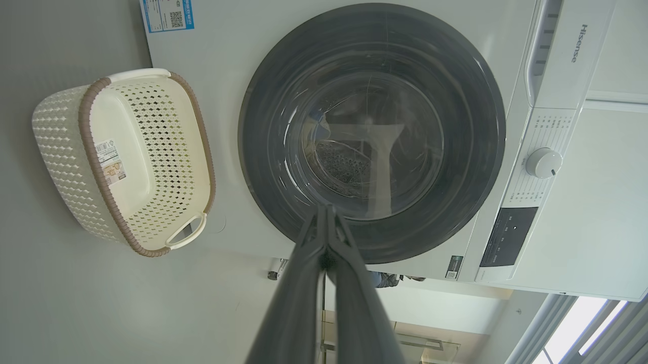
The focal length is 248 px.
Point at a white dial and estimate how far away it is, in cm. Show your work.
Location: (543, 162)
Edges: (528, 156), (557, 170)
Span in pixels = √((557 - 528)² + (170 - 156)²) = 32 px
Actual span ≈ 5.2 cm
Depth = focal length · actual span / span in pixels = 248 · 5.2 / 32 = 40.3 cm
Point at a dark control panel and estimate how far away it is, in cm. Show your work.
Location: (508, 236)
Edges: (492, 230), (523, 243)
Span in pixels = √((523 - 492)² + (243 - 230)²) = 34 px
Actual span ≈ 6.6 cm
Depth = focal length · actual span / span in pixels = 248 · 6.6 / 34 = 48.1 cm
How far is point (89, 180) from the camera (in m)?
0.287
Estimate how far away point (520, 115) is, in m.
0.387
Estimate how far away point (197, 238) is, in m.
0.626
